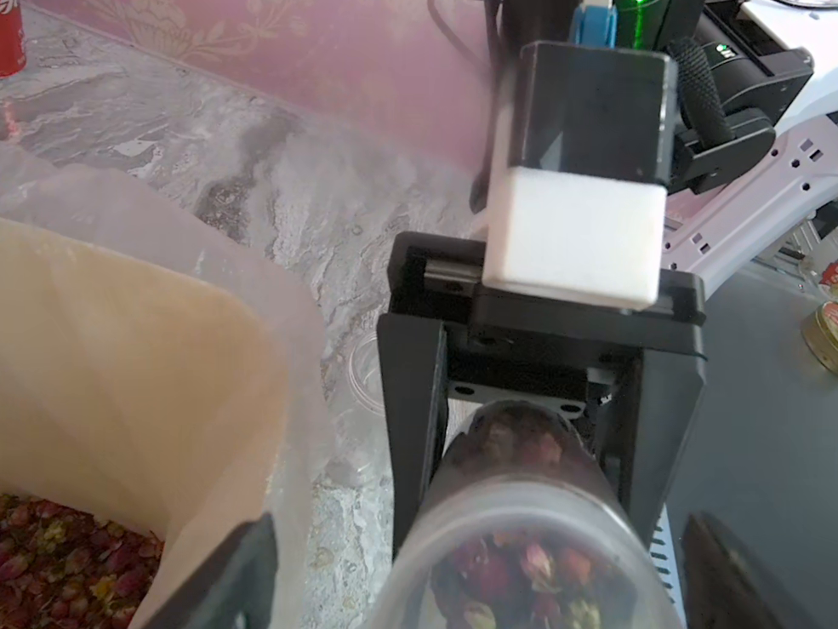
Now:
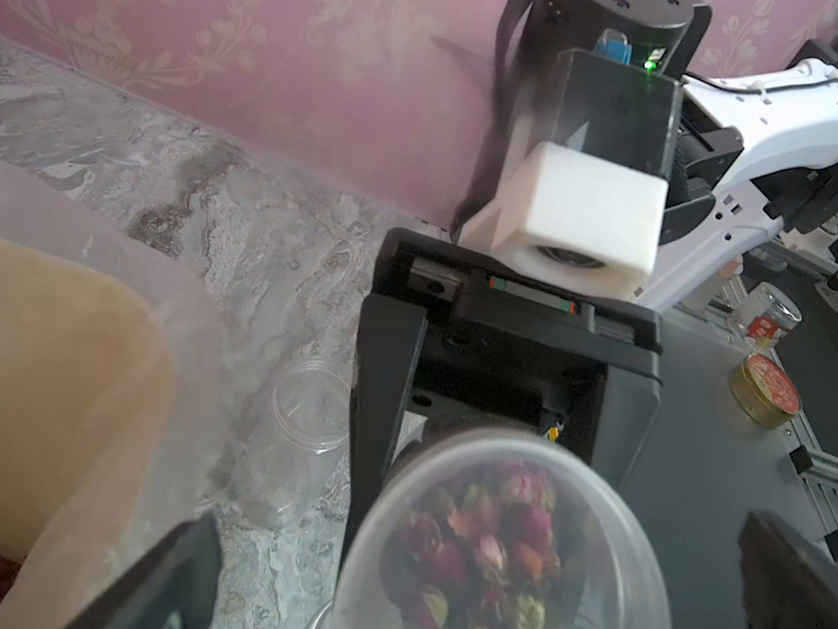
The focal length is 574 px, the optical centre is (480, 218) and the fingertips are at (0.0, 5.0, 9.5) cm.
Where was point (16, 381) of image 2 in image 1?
[126, 376]
